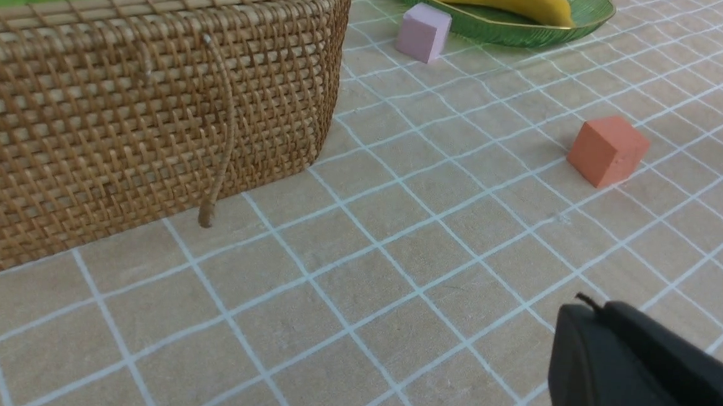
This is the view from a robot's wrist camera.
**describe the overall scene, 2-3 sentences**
A tan surface with a pale grid pattern holds a few objects. A woven basket is at the upper left, with a purple block and a green dish holding something yellow near the top. An orange-red block sits on the right, and a dark, smooth shape pokes in at the lower right corner.

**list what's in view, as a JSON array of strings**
["woven basket", "purple block", "green dish", "yellow item on the dish", "orange-red block", "dark smooth object at the lower right", "tan surface with pale grid lines"]

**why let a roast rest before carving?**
Resting helps the meat hold on to its juices when it's cut.

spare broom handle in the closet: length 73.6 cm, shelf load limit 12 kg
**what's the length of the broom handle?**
73.6 cm

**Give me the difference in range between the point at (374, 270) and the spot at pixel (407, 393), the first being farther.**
roughly 2.2 in

